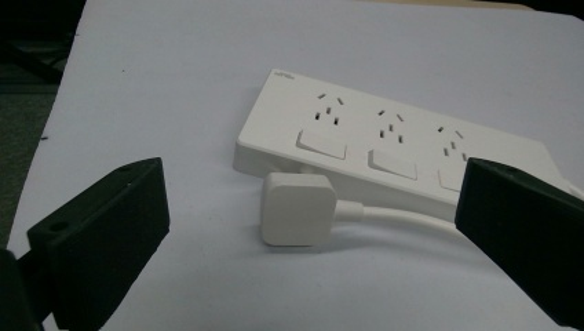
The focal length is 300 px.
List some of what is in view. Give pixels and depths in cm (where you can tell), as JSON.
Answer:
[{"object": "cord", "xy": [402, 215]}, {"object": "white power strip", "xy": [391, 145], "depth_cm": 19.2}]

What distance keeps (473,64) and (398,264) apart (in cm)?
29.6

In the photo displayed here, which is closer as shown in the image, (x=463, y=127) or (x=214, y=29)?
(x=463, y=127)

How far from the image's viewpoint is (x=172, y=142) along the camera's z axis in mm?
195

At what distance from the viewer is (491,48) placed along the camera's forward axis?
0.388m

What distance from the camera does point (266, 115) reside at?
0.625ft

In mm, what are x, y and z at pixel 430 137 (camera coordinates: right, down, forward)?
(95, -20, 205)

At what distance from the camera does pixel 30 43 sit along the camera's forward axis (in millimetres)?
1166

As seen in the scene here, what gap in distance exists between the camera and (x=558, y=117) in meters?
0.303

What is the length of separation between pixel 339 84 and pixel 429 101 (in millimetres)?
87

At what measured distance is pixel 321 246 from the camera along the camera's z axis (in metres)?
0.164

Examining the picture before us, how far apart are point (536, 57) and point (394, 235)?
0.391 metres

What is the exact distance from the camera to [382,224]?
18.1 centimetres

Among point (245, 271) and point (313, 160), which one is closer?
point (245, 271)

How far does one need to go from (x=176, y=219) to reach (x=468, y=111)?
273 mm

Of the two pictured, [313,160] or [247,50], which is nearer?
[313,160]

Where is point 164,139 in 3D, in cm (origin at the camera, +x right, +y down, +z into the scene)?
(-8.3, -1.7, 19.5)

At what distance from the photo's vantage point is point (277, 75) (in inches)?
8.75
